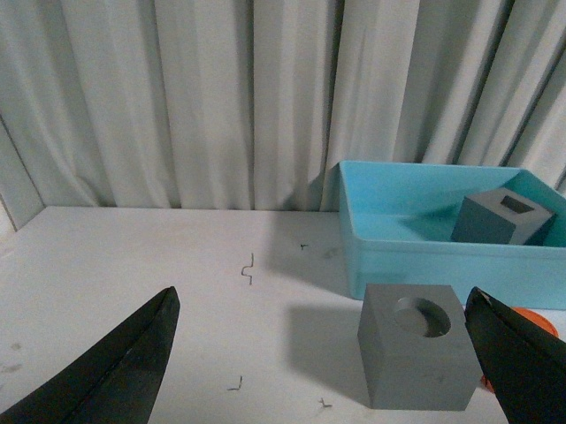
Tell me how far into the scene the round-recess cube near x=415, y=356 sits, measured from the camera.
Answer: approximately 12 inches
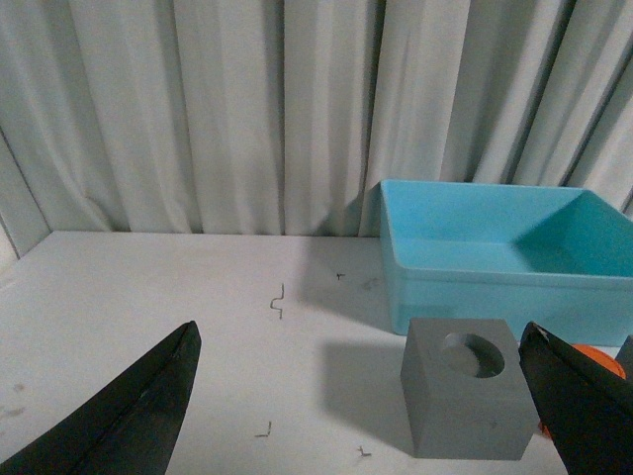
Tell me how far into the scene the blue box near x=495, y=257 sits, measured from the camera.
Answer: approximately 24 inches
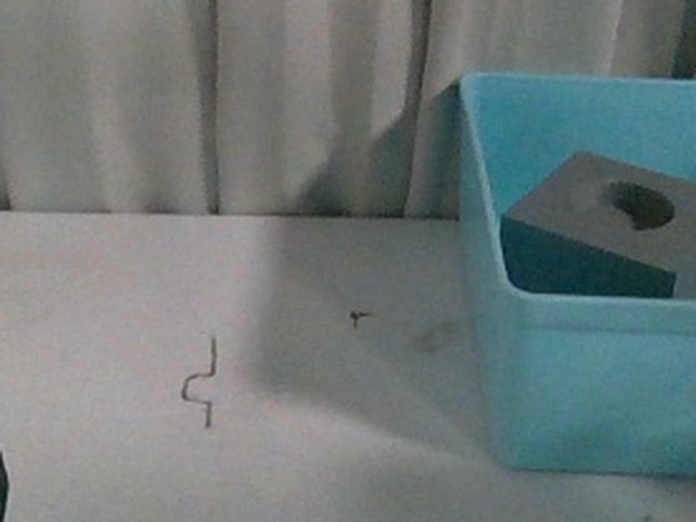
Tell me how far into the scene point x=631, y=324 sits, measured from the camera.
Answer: approximately 16 inches
